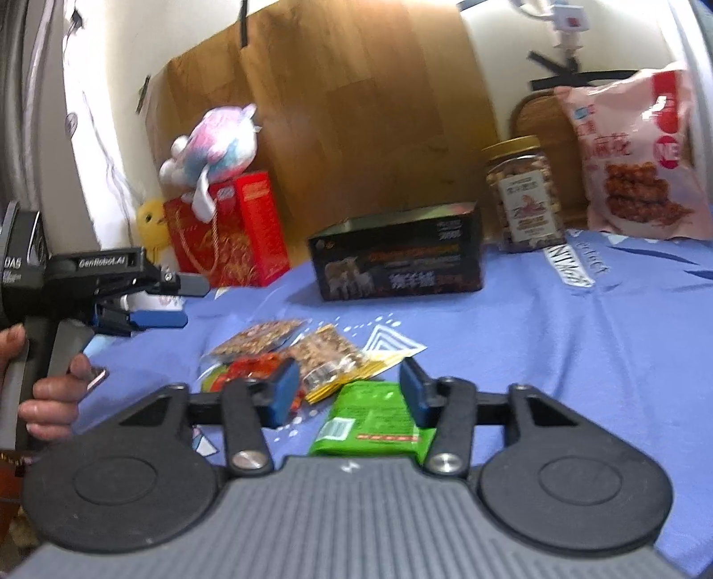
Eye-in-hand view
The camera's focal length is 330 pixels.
### How far off is pixel (331, 23) from whoever took this picture?
Roughly 440 mm.

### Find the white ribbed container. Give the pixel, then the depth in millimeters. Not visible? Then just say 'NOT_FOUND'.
NOT_FOUND

### the depth at pixel (609, 392)?
Roughly 145 mm.

### Estimate depth: the green packet. Not visible? Then just say 'NOT_FOUND'.
Roughly 179 mm.

